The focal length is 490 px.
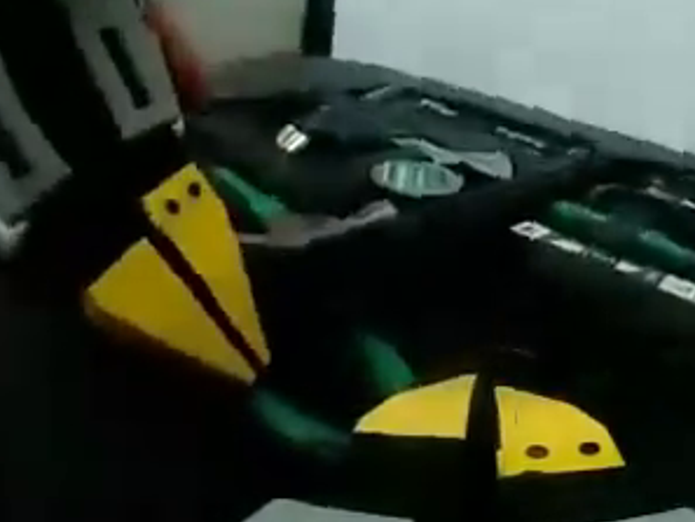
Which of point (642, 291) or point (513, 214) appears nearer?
point (642, 291)

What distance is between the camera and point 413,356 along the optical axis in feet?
0.517

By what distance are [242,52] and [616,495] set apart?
3.407 ft

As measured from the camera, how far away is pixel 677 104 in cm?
49.3

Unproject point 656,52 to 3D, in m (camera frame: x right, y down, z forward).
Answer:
(0.382, -0.257, 0.491)

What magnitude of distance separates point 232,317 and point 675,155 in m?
0.541

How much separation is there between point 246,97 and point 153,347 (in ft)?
1.267

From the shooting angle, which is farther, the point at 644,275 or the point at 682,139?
the point at 682,139

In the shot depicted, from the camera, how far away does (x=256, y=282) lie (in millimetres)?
189

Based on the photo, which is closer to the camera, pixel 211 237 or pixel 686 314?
pixel 211 237

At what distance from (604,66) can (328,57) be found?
2.046ft

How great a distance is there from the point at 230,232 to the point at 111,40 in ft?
0.209

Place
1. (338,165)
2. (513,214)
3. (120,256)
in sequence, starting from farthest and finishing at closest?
1. (338,165)
2. (513,214)
3. (120,256)

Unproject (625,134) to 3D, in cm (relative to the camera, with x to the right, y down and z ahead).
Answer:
(36.1, -16.0, 55.7)

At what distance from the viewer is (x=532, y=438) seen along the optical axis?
0.271 ft

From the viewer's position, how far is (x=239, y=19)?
916 mm

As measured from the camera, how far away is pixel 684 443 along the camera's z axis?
113mm

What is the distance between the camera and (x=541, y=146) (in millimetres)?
358

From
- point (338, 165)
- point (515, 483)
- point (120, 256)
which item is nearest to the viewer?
point (515, 483)

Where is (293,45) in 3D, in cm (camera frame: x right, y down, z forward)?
(-13.7, -46.0, 101.7)

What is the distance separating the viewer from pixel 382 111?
42.3cm

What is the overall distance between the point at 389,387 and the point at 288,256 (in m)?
0.081

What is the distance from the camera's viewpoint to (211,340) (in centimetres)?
12.1
